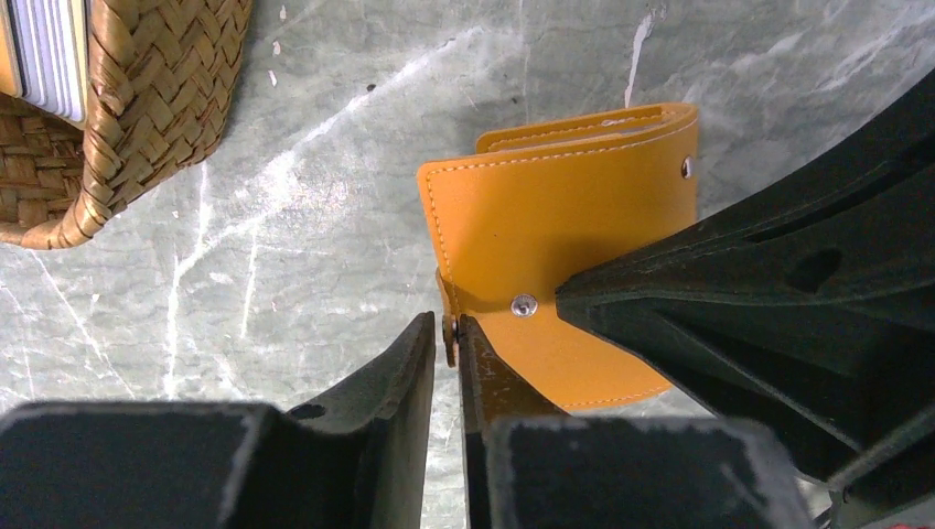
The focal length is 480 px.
Distance, please: fingertips to the woven tray at 163,43. No need to be exact.
Answer: 10 cm
